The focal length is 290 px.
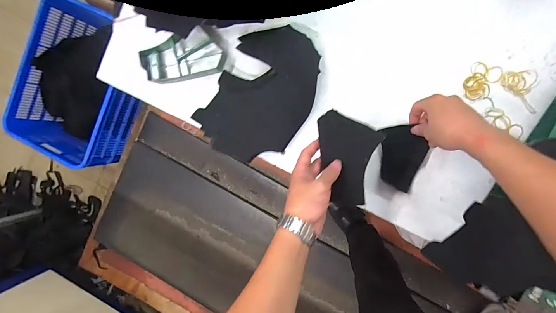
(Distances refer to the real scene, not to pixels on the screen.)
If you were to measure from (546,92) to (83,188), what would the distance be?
1764 millimetres

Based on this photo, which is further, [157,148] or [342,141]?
[157,148]

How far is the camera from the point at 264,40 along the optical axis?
542 millimetres

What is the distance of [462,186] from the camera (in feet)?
1.75

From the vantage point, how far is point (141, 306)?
4.903 feet

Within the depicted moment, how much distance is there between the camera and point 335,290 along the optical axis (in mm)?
1327

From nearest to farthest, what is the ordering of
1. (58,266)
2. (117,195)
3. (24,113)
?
(24,113) → (117,195) → (58,266)

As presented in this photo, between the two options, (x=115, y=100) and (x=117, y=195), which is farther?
(x=117, y=195)

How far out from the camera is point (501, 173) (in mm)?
341

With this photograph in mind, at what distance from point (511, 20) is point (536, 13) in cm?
4.1

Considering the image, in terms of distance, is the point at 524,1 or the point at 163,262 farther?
the point at 163,262

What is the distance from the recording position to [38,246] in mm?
1408

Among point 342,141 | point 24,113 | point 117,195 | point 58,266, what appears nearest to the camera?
point 342,141

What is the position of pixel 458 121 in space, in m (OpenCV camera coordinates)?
(0.243, -0.047, 0.385)

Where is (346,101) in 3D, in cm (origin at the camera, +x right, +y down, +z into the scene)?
(13.2, -10.6, 55.0)

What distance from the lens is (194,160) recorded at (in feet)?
4.07

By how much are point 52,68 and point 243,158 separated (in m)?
1.05

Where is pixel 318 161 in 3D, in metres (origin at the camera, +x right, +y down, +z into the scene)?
(0.066, 0.008, 0.470)

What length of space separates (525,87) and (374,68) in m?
0.26

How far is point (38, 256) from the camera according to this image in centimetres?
142.9

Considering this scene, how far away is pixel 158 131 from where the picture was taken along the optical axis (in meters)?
1.24

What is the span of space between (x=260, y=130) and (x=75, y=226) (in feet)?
5.15

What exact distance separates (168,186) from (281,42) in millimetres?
951
